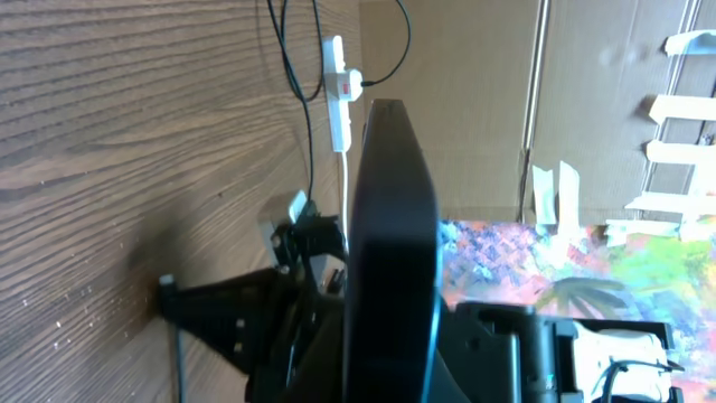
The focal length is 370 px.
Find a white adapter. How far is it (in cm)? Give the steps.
Position in the image: (341, 80)
Endpoints: (341, 38), (346, 150)
Span in pixels = √((346 - 341)² + (150 - 38)²) = 112 px
True span ≈ 20.4 cm
Distance from the camera = focal length × true span / span in pixels = 370 × 20.4 / 112 = 67.4 cm
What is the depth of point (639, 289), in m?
1.082
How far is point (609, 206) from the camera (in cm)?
100.0
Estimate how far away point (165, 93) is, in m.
0.264
